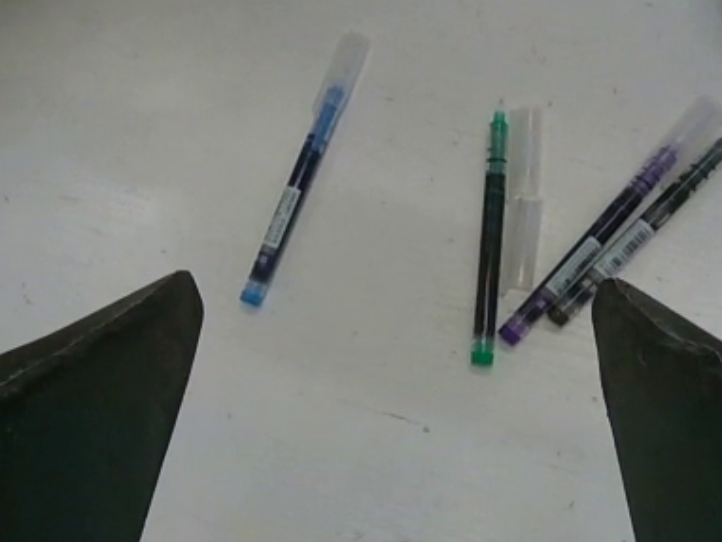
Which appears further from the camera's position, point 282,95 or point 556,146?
point 282,95

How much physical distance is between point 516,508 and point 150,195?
22.9 cm

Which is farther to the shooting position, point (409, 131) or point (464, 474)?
point (409, 131)

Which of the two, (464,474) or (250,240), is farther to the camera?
(250,240)

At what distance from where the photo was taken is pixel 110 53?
40.2cm

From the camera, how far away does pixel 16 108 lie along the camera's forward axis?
41.0cm

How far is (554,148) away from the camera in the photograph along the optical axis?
1.094ft

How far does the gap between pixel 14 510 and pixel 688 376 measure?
0.276ft

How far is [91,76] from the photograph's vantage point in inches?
15.84

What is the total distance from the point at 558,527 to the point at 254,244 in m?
0.185

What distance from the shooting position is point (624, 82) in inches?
13.03

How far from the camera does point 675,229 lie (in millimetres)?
313

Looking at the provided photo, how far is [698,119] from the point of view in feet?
1.028

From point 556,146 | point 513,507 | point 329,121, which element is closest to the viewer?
point 513,507

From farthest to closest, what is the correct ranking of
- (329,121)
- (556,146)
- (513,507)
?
1. (329,121)
2. (556,146)
3. (513,507)

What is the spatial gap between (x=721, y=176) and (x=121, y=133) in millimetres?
295

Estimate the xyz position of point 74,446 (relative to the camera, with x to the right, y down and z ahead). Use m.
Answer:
(-0.038, 0.023, 0.103)

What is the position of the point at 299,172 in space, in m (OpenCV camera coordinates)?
(-0.029, -0.047, 0.353)

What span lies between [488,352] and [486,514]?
67 mm

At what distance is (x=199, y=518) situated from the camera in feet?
1.122

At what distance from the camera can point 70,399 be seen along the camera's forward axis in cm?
10.1

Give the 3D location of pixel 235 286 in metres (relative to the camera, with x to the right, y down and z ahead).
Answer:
(-0.059, 0.007, 0.359)

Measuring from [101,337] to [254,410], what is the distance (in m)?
0.240
